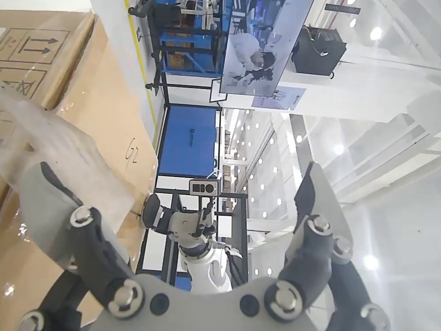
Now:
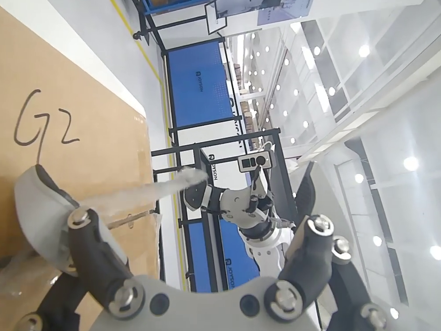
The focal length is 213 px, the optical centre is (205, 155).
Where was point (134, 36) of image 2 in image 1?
[146, 86]
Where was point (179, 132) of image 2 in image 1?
[160, 177]
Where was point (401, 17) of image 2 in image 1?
[371, 129]
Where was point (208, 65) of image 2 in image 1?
[202, 125]
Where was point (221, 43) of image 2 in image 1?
[218, 111]
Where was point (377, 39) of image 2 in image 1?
[350, 142]
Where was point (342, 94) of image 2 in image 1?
hidden
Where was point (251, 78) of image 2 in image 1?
[238, 146]
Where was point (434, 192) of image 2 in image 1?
[388, 293]
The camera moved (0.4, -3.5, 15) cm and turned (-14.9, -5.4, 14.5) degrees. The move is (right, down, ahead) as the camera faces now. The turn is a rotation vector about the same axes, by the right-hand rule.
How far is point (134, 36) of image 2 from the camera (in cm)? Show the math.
In image 1: (146, 86)
Lens distortion: small
Corrected for the turn = (146, 86) rotated by (14.9, 5.4, -14.5) degrees = (137, 38)
Parallax in x = 137 − 134 = 3 px, too small to triangulate
Depth ≈ 250.2 cm
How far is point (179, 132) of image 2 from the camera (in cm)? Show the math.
In image 1: (160, 177)
Lens distortion: small
Corrected for the turn = (160, 177) rotated by (14.9, 5.4, -14.5) degrees = (180, 130)
Parallax in y = 130 − 132 = -2 px, too small to triangulate
Depth ≈ 334.6 cm
